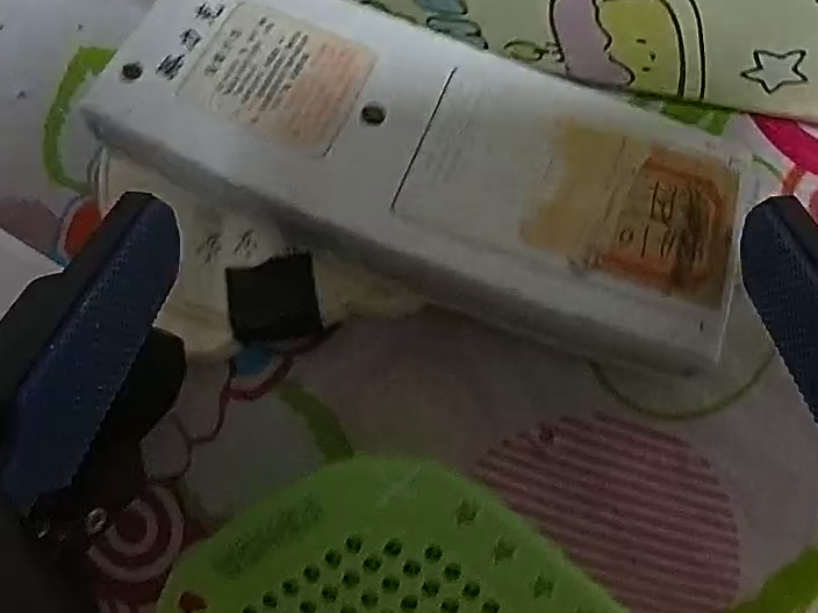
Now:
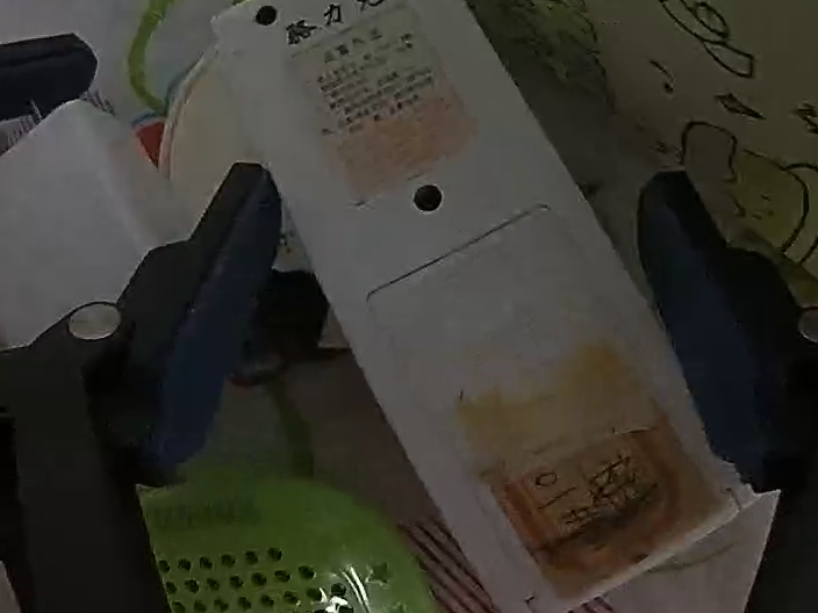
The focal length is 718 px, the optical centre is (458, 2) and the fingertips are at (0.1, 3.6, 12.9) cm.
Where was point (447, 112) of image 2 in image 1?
[339, 51]
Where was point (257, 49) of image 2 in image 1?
[143, 99]
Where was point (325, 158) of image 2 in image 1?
[267, 139]
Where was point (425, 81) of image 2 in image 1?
[303, 41]
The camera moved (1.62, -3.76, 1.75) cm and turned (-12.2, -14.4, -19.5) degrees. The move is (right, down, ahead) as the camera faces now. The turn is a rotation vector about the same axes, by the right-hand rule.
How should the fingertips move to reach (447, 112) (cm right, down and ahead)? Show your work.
Match in image 1: (339, 51)
Lens distortion: small
Without the rotation = (339, 51) rotated by (12.2, 14.4, 19.5) degrees = (534, -112)
Parallax in y = -112 - 112 = -224 px
Pixels from centre = -112 - 2 = -114 px
Depth = (focal length * move down - pixels from centre * move ahead) / parallax = (718 * (-3.76) - (-114) * 1.75) / (-224) = (-2699.68 - (-199.5)) / (-224) = -2500.18 / (-224) = 11.2 cm
Right of the camera = (x - centre x) * depth / focal length = (447 - 458) * 11.2 / 718 = -0.2 cm
Down from the camera = (y - centre y) * depth / focal length = (112 - 2) * 11.2 / 718 = 1.7 cm
Offset = (right, down, depth) - fingertips = (-0.2, 1.7, 11.2) - (0.1, 3.6, 12.9) = (-0.3, -1.9, -1.7) cm
Between the fingers? no
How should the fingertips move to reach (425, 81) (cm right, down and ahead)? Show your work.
Match in image 1: (303, 41)
Lens distortion: small
Without the rotation = (303, 41) rotated by (12.2, 14.4, 19.5) degrees = (504, -133)
Parallax in y = -133 - 81 = -214 px
Pixels from centre = -133 - 2 = -135 px
Depth = (focal length * move down - pixels from centre * move ahead) / parallax = (718 * (-3.76) - (-135) * 1.75) / (-214) = (-2699.68 - (-236.25)) / (-214) = -2463.43 / (-214) = 11.5 cm
Right of the camera = (x - centre x) * depth / focal length = (425 - 458) * 11.5 / 718 = -0.5 cm
Down from the camera = (y - centre y) * depth / focal length = (81 - 2) * 11.5 / 718 = 1.3 cm
Offset = (right, down, depth) - fingertips = (-0.5, 1.3, 11.5) - (0.1, 3.6, 12.9) = (-0.6, -2.3, -1.4) cm
Between the fingers? no
